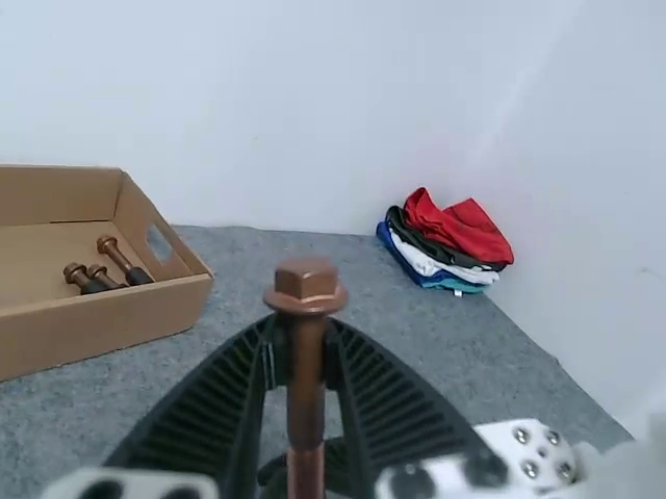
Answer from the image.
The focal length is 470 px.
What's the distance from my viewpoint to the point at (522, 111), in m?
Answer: 0.744 m
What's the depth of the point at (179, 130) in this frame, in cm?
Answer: 51.5 cm
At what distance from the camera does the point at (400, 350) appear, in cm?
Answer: 56.3 cm
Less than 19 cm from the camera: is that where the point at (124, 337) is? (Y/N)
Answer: N
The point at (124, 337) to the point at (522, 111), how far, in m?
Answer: 0.659 m
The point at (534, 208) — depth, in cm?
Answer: 73.2 cm
